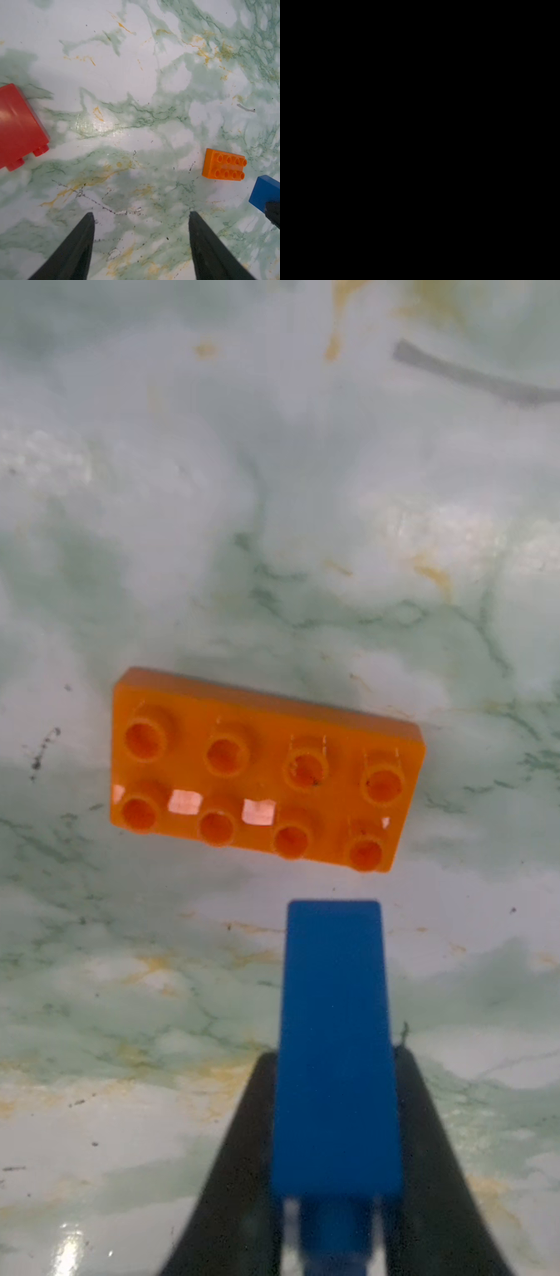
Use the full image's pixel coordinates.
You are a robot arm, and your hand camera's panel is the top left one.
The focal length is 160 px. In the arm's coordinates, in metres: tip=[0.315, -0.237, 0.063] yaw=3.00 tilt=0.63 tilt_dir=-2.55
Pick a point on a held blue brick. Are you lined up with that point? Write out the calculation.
Held blue brick: pixel (271, 194)
Spot straight below the gripper: (111, 188)
Offset right in the picture ≈ 0.148 m
Offset up in the picture ≈ -0.014 m
Picture right, in the arm's axes = (cos(yaw), sin(yaw)) = (cos(3.00), sin(3.00)) = (-0.990, 0.141)
Picture up, in the arm's axes = (-sin(yaw), cos(yaw)) = (-0.141, -0.990)
Move = offset right × picture right + offset up × picture up = 0.148 × (-0.990, 0.141) + (-0.014) × (-0.141, -0.990) = (-0.145, 0.035) m
Target = tip + move = (0.315, -0.237) + (-0.145, 0.035) = (0.170, -0.202) m
Length of the move = √((-0.145)² + 0.035²) = 0.149 m
Lined up (within 0.02 m)? 0.149 ≥ 0.02, so no
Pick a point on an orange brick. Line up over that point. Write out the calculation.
Orange brick: pixel (223, 164)
Spot straight below the gripper: (111, 188)
Offset right in the picture ≈ 0.135 m
Offset up in the picture ≈ 0.007 m
Picture right, in the arm's axes = (cos(yaw), sin(yaw)) = (cos(3.00), sin(3.00)) = (-0.990, 0.141)
Picture up, in the arm's axes = (-sin(yaw), cos(yaw)) = (-0.141, -0.990)
Move = offset right × picture right + offset up × picture up = 0.135 × (-0.990, 0.141) + 0.007 × (-0.141, -0.990) = (-0.135, 0.012) m
Target = tip + move = (0.315, -0.237) + (-0.135, 0.012) = (0.180, -0.225) m
Length of the move = √((-0.135)² + 0.012²) = 0.136 m
Already lined up (within 0.02 m)? 0.136 ≥ 0.02, so no
